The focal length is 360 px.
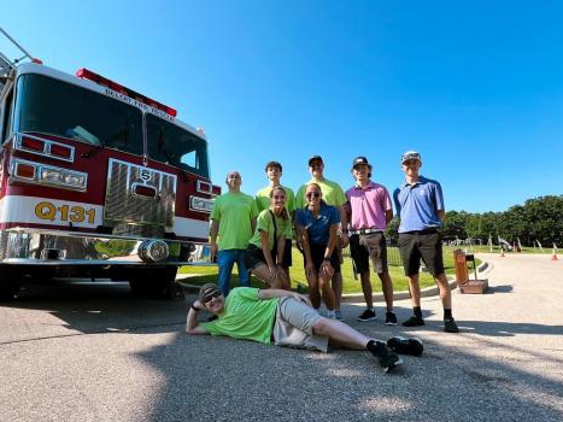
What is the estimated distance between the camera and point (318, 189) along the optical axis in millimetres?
4096

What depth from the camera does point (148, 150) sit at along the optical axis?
15.3 feet

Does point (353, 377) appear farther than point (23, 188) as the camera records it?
No

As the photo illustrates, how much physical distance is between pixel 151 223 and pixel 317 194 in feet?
6.61

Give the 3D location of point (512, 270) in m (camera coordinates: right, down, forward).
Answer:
(9.37, 2.45, 14.60)

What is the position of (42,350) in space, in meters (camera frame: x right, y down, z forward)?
(-1.93, 1.13, 2.82)

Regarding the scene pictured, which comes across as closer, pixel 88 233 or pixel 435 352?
pixel 435 352

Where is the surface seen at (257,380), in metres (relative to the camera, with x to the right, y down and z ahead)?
(-0.15, 1.08, 2.23)

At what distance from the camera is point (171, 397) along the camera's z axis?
1.95 m

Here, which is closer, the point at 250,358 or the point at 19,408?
the point at 19,408

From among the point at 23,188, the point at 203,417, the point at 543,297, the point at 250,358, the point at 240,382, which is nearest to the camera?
the point at 203,417

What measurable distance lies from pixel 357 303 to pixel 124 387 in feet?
16.1

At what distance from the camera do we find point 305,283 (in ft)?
26.0

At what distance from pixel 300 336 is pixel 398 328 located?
5.33 ft

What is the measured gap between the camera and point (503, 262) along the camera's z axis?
21.8m

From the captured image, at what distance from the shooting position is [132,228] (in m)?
4.14

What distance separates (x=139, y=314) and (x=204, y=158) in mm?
2405

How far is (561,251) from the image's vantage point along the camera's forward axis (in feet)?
194

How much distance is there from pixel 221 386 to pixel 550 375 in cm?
224

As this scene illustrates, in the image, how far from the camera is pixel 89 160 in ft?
13.0

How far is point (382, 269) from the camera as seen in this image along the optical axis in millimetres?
4340

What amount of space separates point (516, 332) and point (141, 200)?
4.51m

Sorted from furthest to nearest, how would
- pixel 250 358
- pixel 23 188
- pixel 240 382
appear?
pixel 23 188 > pixel 250 358 > pixel 240 382
